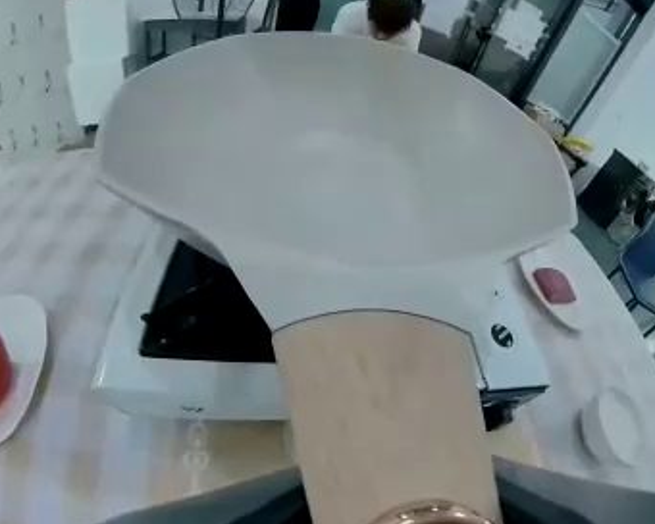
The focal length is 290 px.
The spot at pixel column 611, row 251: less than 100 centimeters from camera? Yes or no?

no

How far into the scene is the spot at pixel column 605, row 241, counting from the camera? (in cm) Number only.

253.0

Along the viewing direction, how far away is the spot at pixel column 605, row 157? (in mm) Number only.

3039

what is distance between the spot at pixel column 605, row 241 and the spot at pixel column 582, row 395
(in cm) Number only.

374.4

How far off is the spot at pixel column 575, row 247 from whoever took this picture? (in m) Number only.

0.527

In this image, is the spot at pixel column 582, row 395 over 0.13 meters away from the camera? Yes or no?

yes

